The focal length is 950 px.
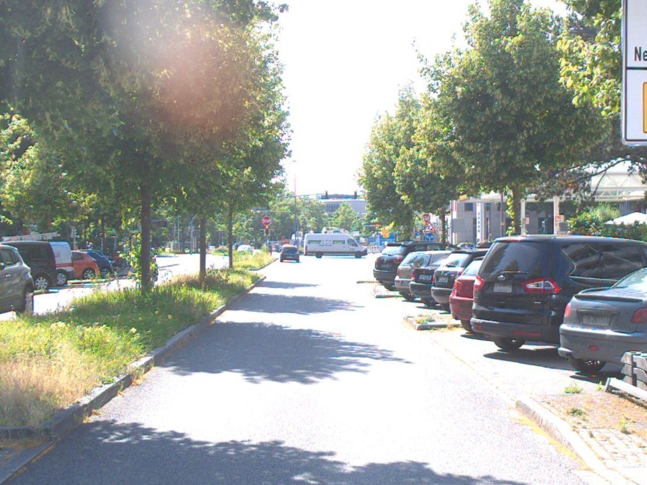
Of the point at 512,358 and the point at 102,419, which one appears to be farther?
the point at 512,358

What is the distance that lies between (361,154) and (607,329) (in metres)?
31.5

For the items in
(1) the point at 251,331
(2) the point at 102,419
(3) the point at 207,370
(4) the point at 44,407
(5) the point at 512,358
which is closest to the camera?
(4) the point at 44,407

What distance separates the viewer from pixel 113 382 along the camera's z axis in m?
9.39

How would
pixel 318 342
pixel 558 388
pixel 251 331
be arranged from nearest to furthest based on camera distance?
pixel 558 388 → pixel 318 342 → pixel 251 331

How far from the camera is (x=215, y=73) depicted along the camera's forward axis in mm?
19166

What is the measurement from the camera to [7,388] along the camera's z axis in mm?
8113

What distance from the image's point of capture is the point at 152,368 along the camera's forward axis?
37.1 ft

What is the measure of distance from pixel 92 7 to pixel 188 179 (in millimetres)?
10783

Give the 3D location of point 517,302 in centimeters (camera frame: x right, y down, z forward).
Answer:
(274, 81, 1326)

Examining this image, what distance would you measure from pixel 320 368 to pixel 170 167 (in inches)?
339

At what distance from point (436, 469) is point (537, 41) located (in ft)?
44.7

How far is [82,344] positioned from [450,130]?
37.3 ft

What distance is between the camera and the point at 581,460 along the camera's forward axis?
6.63 metres

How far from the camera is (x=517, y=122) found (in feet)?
62.3

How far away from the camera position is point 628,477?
6.19m

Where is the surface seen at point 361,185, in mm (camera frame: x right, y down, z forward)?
(1743, -2474, 43138)

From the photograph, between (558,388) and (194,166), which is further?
(194,166)

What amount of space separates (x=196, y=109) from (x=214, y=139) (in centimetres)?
120

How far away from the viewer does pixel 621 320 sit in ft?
35.5

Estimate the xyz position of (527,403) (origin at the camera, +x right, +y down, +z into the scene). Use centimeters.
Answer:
(193, 145, 887)

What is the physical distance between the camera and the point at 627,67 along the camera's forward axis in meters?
8.49
